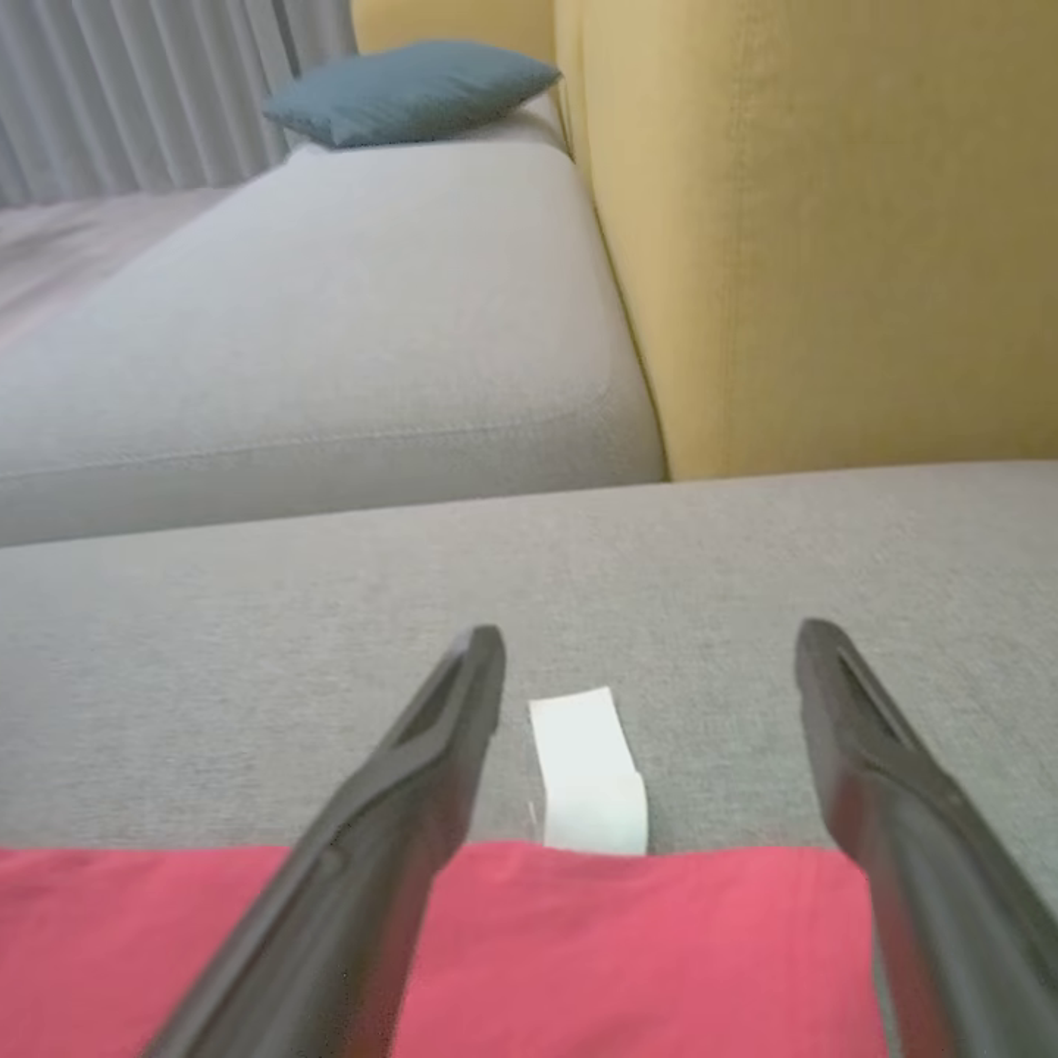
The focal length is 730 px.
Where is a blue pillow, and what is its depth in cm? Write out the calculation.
Pixel: (418, 93)
Opposite edges: (275, 123), (548, 65)
Span in pixels = sqrt((548 - 275)^2 + (123 - 65)^2) = 279 px
Physical span: about 54.4 cm
Distance from the camera = focal length * physical span / span in pixels = 730 * 54.4 / 279 = 142.3 cm
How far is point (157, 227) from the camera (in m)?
2.512
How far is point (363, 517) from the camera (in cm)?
34.7
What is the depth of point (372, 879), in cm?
7.1
